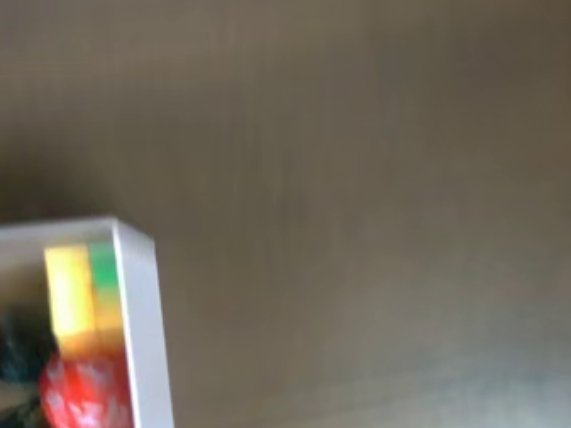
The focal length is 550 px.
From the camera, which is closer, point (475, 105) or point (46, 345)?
point (46, 345)

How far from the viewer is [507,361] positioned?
0.378 meters

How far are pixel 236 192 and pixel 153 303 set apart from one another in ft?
0.315

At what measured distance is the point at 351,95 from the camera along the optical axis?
0.403m

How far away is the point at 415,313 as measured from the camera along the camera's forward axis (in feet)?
1.246

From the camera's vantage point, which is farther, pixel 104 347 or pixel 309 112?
pixel 309 112

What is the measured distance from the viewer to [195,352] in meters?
0.368

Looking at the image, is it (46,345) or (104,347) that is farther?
(46,345)

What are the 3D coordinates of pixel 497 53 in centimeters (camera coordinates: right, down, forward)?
(16.0, -12.1, 41.5)

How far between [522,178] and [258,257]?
7.96 inches

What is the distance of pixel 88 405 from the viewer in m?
0.303

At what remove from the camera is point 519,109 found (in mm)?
408

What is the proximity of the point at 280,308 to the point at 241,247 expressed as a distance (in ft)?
0.163

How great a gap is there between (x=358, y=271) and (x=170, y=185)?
5.66 inches

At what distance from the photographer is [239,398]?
365mm

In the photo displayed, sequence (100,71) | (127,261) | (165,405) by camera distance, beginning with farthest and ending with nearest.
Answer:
1. (100,71)
2. (165,405)
3. (127,261)

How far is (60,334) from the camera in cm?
31.5

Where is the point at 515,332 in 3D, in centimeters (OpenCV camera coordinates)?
(16.4, 8.4, 38.1)

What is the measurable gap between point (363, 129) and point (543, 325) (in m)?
0.191

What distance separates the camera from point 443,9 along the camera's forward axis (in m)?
0.418

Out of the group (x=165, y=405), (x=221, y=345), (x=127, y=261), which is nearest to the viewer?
(x=127, y=261)

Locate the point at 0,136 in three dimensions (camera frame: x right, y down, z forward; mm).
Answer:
(-195, -53, 386)

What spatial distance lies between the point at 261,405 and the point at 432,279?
0.481ft
